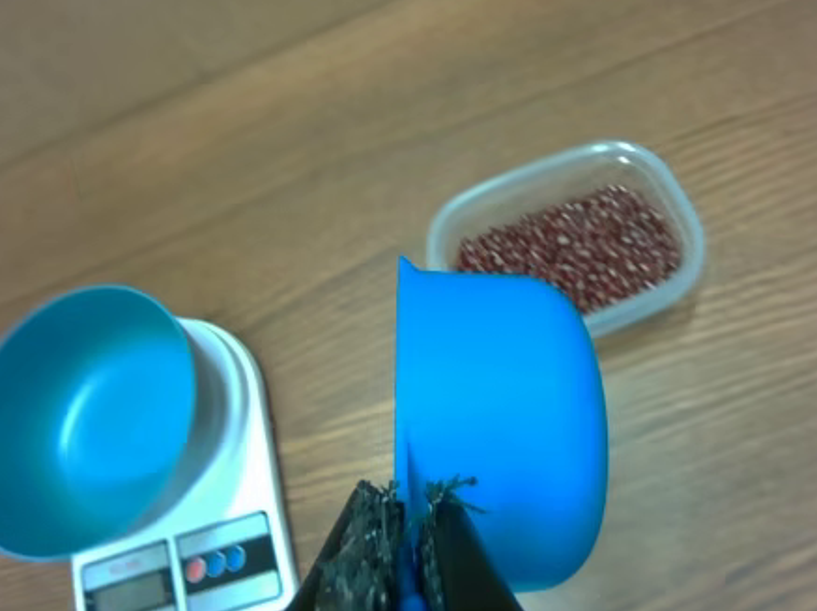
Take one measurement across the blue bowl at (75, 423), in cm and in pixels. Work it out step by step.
Actual size ≈ 16.8 cm
Edges: (9, 554), (140, 291)
Apparent size = √((140 − 9)² + (554 − 291)²) = 294 px
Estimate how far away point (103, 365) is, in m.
0.441
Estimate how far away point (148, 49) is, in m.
0.556
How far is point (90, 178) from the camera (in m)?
0.585
